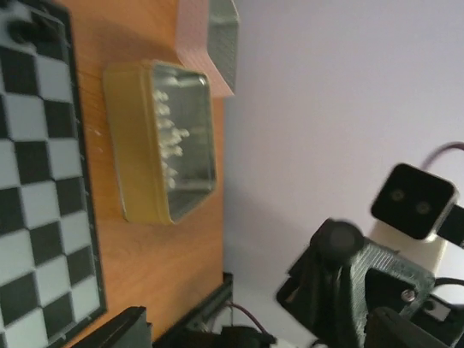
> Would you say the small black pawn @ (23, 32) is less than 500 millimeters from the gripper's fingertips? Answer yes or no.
Yes.
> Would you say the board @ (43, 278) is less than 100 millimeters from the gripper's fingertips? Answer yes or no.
No.
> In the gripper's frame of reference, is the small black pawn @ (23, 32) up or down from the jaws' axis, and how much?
Up by 85 millimeters.
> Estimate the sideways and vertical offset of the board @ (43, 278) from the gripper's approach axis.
Left by 168 millimeters; down by 89 millimeters.
